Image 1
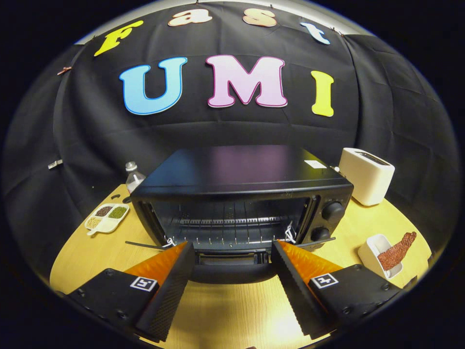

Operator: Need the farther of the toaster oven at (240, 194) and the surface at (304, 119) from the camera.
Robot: surface at (304, 119)
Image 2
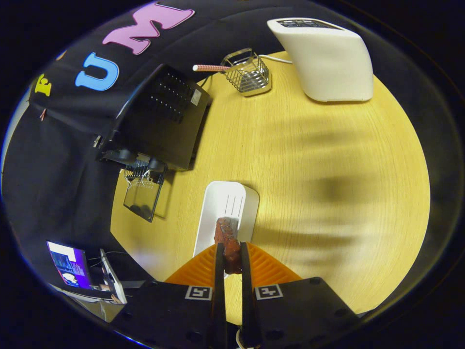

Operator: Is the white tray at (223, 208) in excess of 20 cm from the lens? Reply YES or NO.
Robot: YES
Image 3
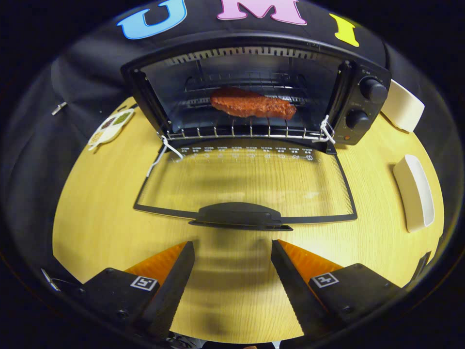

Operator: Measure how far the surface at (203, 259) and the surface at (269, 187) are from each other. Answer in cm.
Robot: 13.9
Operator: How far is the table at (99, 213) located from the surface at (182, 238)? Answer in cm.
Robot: 20.1
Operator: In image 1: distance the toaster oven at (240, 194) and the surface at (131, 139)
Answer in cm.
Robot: 68.2
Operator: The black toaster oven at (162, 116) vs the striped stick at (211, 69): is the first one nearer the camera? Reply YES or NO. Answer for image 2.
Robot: NO
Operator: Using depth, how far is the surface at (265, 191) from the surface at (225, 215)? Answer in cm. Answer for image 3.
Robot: 6.3
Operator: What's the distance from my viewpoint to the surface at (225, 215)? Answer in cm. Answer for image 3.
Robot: 18.9
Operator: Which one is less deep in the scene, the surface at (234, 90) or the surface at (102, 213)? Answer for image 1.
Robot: surface at (102, 213)
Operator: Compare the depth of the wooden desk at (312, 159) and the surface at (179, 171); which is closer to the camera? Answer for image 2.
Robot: wooden desk at (312, 159)
